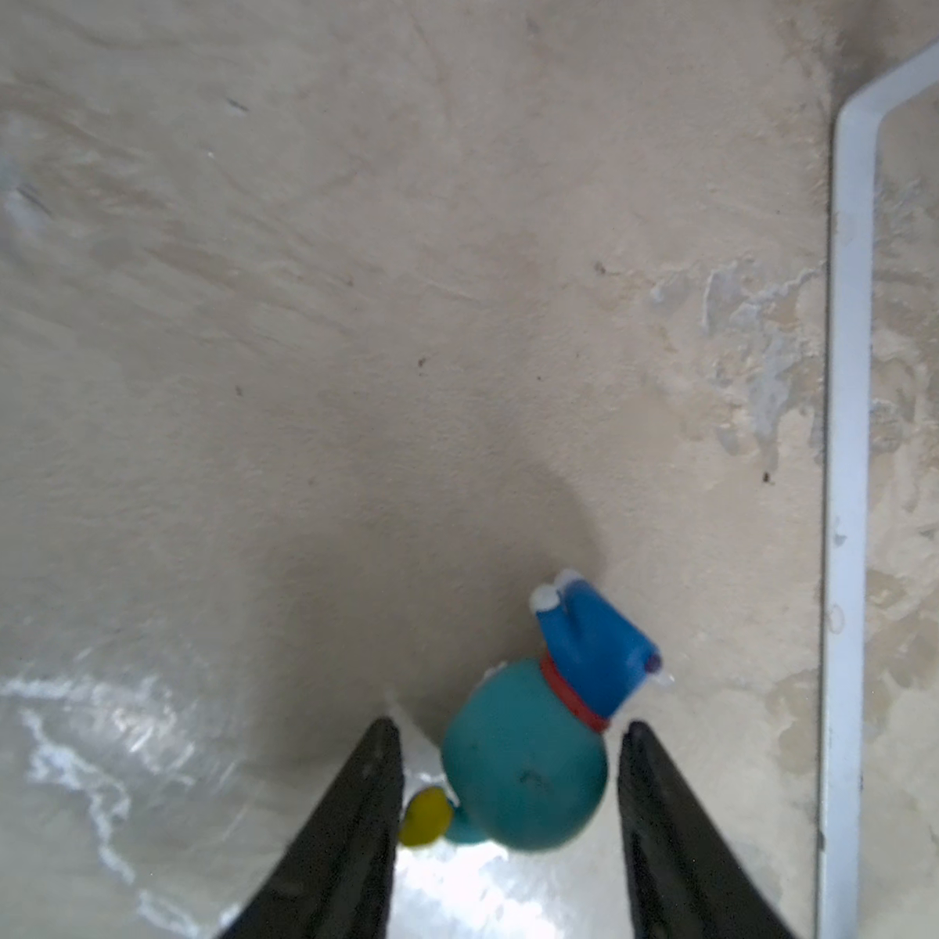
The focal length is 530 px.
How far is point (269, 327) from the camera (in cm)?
9.4
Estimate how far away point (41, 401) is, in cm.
8.5
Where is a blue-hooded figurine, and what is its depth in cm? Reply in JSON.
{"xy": [524, 748], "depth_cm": 8.4}
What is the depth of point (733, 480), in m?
0.122
